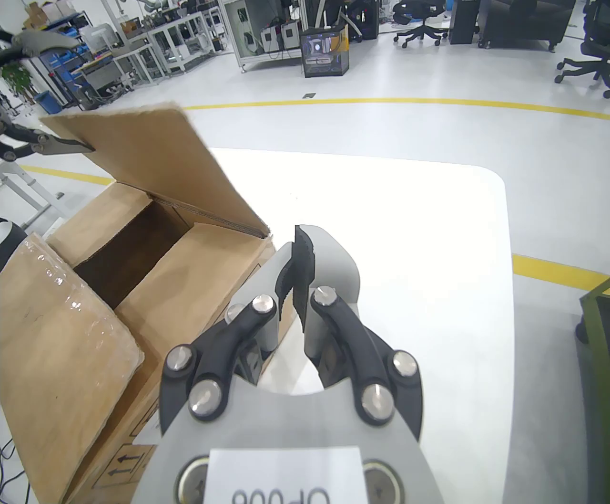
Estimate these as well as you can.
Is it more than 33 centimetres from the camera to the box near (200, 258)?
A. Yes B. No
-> B
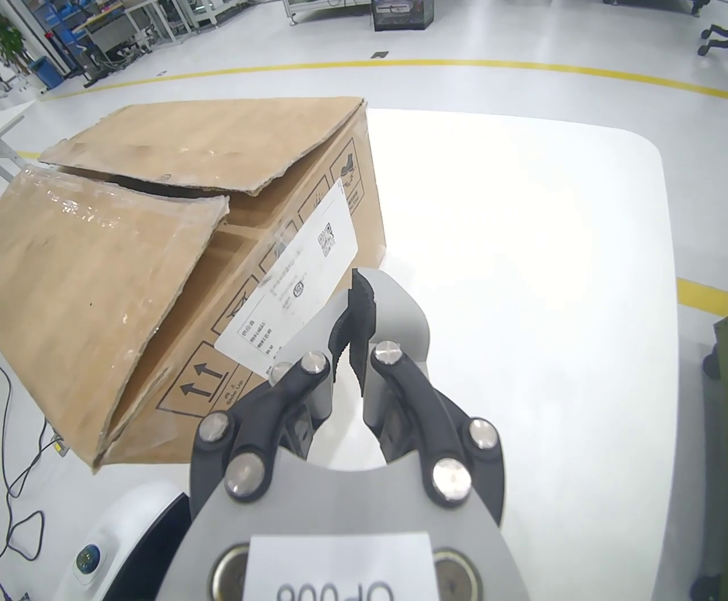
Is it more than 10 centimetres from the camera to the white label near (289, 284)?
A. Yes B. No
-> A
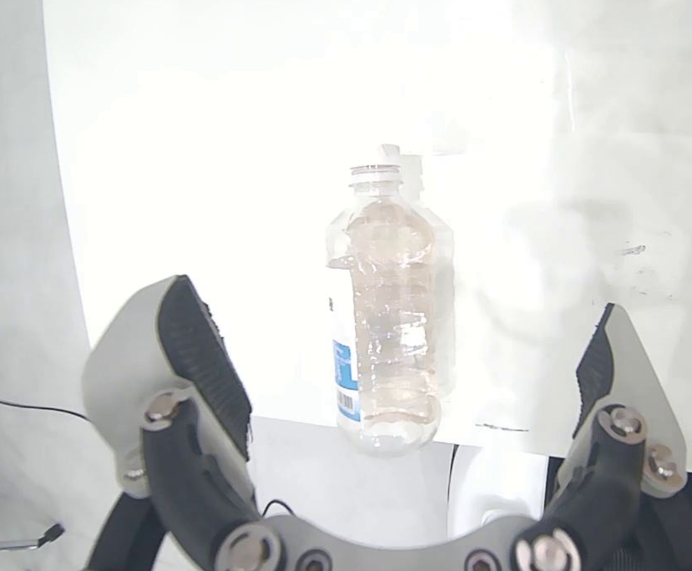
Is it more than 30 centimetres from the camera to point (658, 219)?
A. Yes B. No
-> B
